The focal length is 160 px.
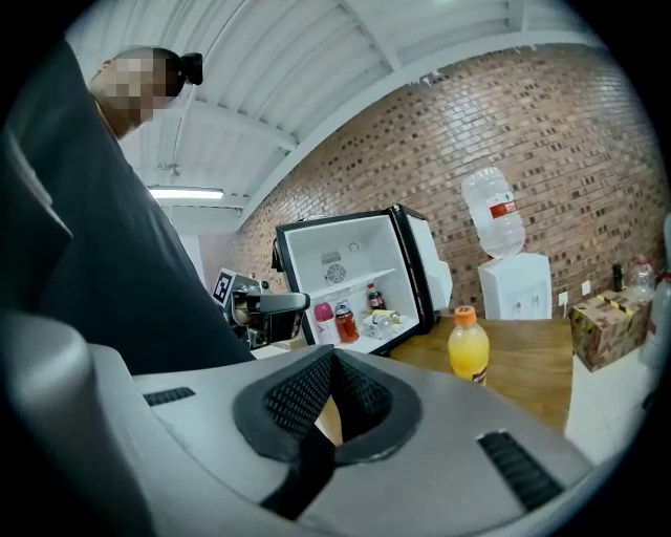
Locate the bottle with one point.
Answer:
(468, 343)

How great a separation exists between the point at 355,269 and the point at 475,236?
94.8cm

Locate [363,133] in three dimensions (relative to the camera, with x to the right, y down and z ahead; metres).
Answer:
(0.274, -1.273, 1.272)

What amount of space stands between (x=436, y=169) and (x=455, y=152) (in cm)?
20.8

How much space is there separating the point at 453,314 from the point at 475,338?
118.7 cm

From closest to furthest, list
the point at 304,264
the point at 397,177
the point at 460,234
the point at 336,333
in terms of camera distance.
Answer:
1. the point at 336,333
2. the point at 304,264
3. the point at 460,234
4. the point at 397,177

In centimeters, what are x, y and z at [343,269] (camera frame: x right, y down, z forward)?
(3.7, 2.3, 70.9)

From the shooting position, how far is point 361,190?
54.75 inches

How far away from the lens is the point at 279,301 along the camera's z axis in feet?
0.767

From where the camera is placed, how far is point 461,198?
3.014 ft

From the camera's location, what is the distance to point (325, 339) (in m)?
0.539

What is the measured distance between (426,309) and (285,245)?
0.534 m

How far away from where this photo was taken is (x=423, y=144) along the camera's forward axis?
39.14 inches

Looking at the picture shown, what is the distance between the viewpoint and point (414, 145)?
3.391 feet

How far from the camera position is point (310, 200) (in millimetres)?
1790

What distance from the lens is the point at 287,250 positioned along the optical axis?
43.4 centimetres

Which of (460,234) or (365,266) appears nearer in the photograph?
(365,266)

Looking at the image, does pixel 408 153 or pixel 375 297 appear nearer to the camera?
pixel 375 297

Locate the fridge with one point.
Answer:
(356, 274)
